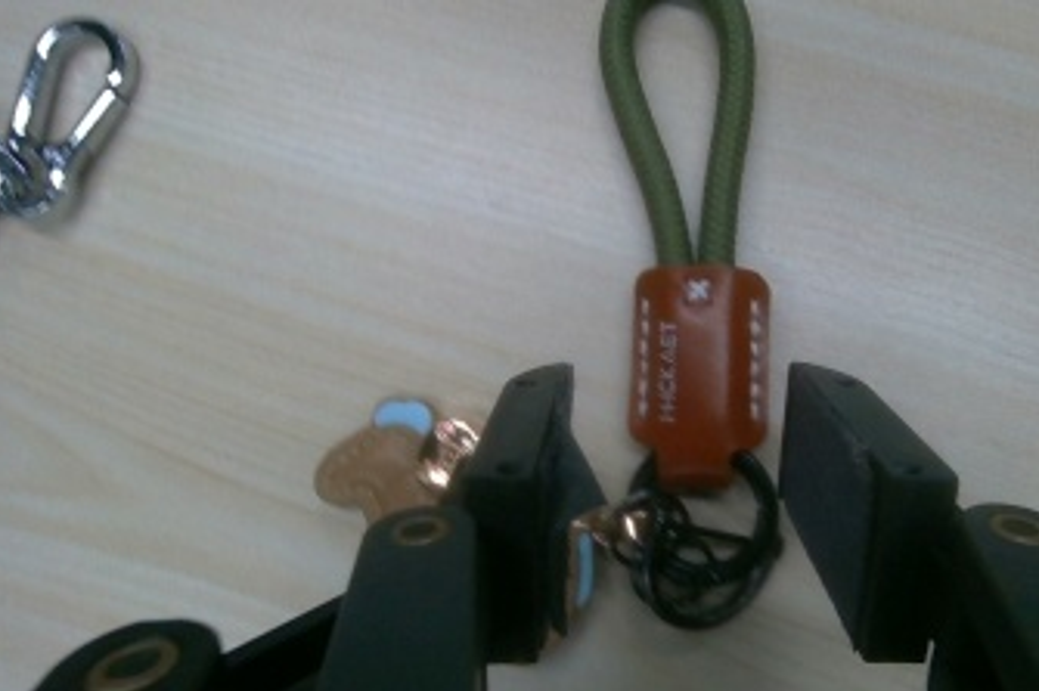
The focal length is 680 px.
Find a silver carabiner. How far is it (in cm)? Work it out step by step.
Location: (57, 162)
Edge pixels: (17, 106), (105, 135)
Size in pixels = sqrt((105 - 17)^2 + (135 - 106)^2) = 93 px
True size: about 2.1 cm
Distance from the camera = focal length * true size / size in pixels = 680 * 2.1 / 93 = 15.4 cm
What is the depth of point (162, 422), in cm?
14.3
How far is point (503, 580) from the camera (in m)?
0.07
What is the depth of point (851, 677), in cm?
12.6
